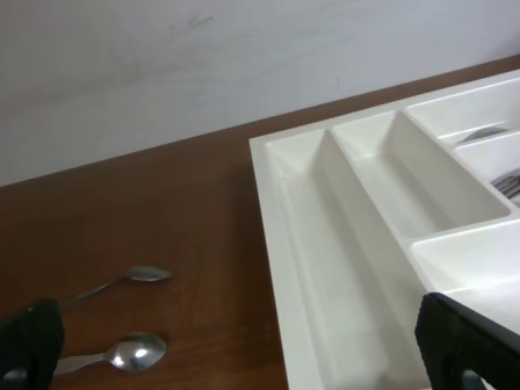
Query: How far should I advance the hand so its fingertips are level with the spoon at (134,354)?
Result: ~5.0 inches
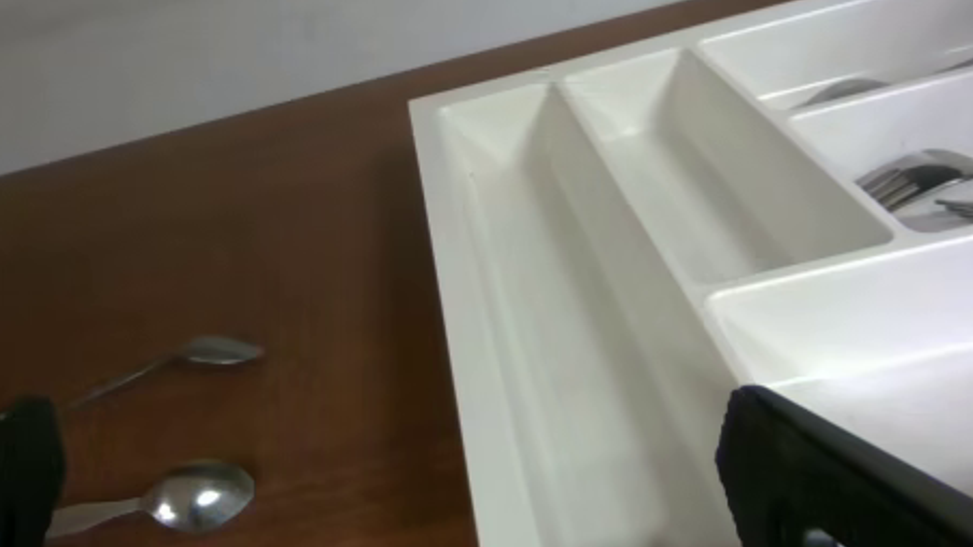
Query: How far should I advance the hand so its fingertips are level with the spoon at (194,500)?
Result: ~5.0 inches
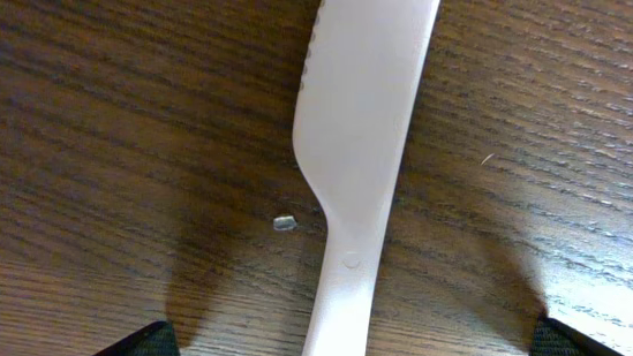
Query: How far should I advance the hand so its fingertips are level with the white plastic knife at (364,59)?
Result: ~0.2 inches
